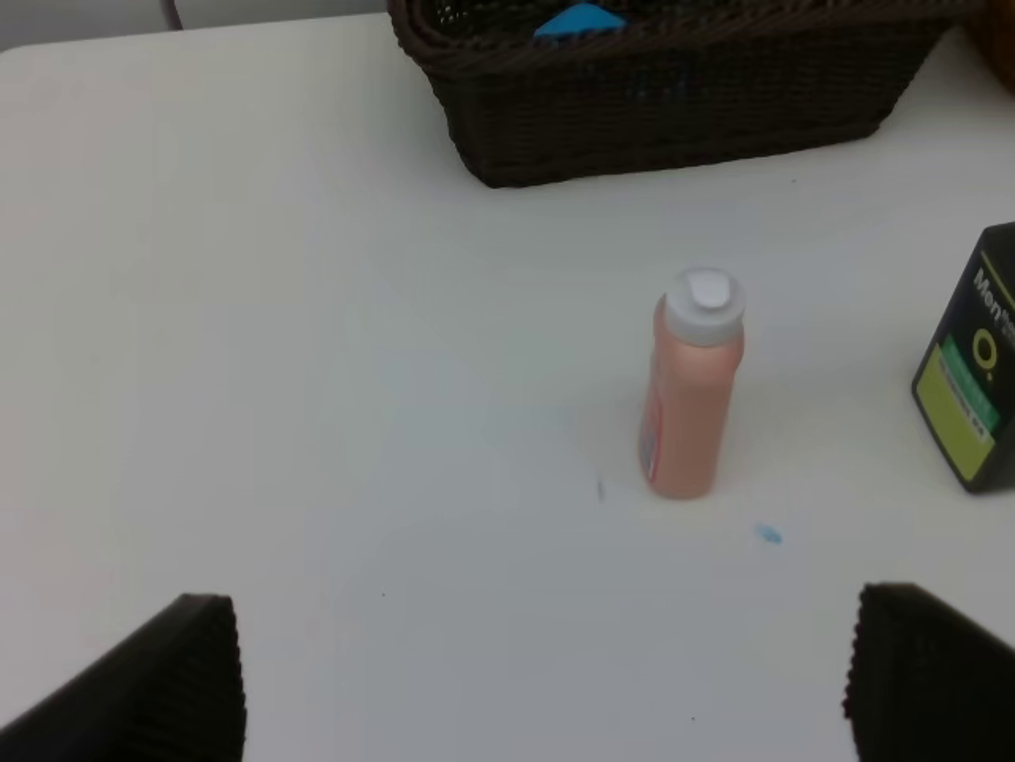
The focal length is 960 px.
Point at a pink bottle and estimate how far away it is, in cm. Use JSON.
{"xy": [700, 316], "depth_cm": 34.1}
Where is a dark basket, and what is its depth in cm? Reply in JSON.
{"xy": [703, 80], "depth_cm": 51.2}
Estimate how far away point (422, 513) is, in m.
0.42
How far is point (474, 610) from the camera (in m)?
0.39
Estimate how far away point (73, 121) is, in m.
0.62
